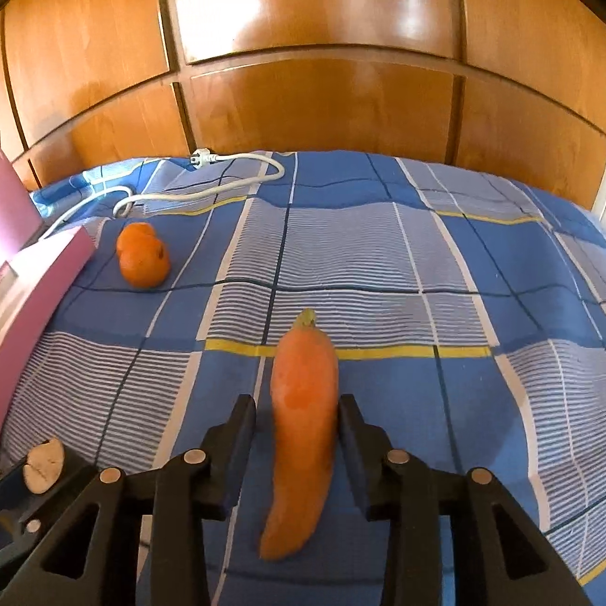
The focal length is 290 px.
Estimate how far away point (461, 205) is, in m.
0.240
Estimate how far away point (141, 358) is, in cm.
15.3
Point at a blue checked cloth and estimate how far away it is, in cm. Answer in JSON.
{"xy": [464, 289], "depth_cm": 16.8}
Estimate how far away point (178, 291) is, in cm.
18.8
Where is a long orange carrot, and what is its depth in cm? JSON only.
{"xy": [303, 401], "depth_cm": 10.5}
